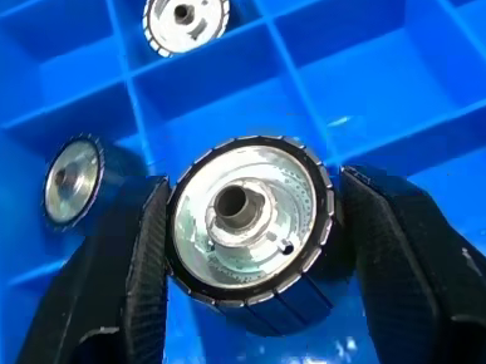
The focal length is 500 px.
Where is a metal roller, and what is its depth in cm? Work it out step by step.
Position in the image: (254, 225)
Edges: (249, 137), (258, 333)
Size in the image = √((258 − 249)² + (333 − 137)²) = 196 px
Real size ≈ 4.2 cm
Depth = focal length × real size / size in the image = 500 × 4.2 / 196 = 10.7 cm
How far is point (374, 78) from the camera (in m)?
0.178
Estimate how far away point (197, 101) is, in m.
0.187
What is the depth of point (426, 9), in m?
0.159
